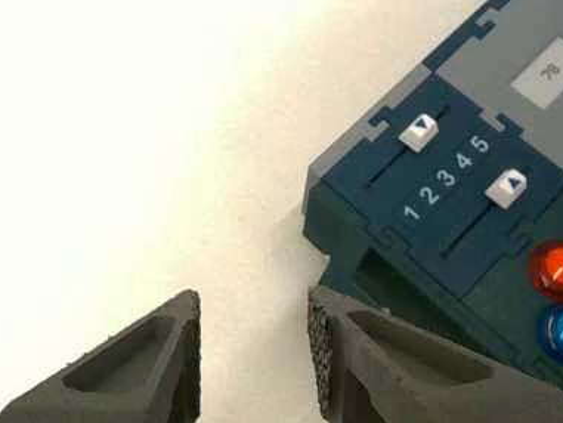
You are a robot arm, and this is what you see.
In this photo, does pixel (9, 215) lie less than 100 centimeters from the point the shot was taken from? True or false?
true
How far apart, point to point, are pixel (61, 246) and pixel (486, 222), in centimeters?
~27.9 centimeters
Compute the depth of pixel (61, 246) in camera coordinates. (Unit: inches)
~17.4 inches
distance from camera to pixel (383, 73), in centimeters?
~49.5 centimeters
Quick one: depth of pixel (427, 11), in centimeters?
~51.5 centimeters
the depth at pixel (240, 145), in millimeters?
~471 millimeters
